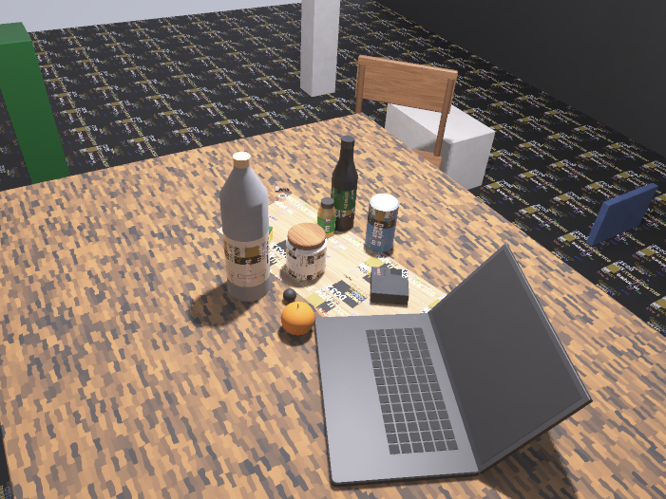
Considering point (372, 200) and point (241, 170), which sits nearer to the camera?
point (241, 170)

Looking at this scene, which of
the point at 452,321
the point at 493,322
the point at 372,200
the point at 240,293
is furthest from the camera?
the point at 372,200

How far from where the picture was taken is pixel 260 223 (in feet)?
3.40

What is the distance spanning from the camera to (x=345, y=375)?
3.267 feet

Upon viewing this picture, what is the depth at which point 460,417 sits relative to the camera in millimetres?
938

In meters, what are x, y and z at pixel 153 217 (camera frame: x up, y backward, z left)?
(0.076, -1.345, 0.428)

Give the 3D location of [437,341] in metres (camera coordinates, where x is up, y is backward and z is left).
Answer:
(-0.177, -1.067, -0.199)

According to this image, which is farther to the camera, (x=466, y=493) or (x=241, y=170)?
(x=241, y=170)

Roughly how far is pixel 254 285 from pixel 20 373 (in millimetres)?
433

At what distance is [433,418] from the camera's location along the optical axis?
933 millimetres

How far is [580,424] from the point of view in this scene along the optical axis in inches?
37.58

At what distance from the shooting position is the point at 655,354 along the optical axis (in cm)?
108.9

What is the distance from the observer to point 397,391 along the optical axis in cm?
97.3

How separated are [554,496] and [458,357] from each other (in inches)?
10.45

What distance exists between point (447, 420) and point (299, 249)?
1.453 ft

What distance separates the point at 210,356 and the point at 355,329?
0.28 meters

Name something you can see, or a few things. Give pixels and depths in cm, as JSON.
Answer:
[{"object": "laptop", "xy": [444, 382], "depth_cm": 99.4}, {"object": "jar", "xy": [306, 251], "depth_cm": 114.9}, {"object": "box", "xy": [389, 286], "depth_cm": 116.0}, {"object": "bottle", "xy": [327, 216], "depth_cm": 127.9}]

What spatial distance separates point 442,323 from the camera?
1.08 meters
